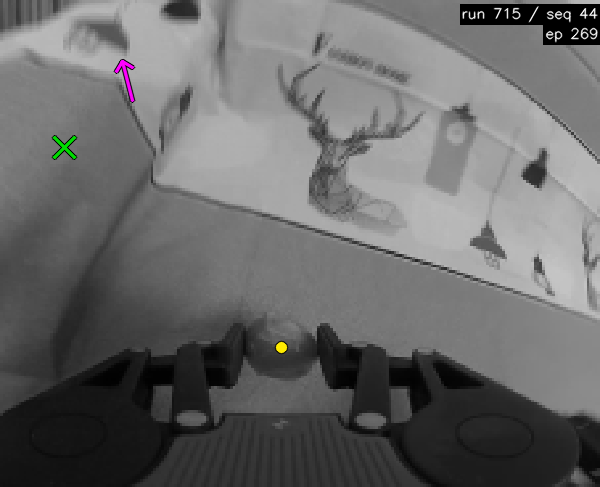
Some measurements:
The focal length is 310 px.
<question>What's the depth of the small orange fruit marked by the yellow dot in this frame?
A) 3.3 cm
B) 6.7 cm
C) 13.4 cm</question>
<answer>C</answer>
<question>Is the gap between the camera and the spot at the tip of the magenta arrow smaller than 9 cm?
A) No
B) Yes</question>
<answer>A</answer>
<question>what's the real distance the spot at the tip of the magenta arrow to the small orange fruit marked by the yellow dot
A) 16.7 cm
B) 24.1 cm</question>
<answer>B</answer>
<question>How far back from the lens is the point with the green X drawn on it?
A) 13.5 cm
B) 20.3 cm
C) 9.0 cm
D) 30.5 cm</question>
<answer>A</answer>
